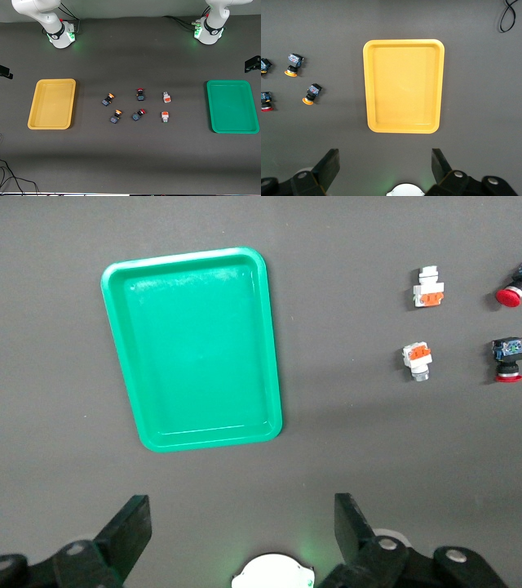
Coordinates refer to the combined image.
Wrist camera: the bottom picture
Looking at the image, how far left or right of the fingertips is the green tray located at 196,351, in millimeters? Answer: left: 110
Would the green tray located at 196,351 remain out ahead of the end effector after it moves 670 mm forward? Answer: No.
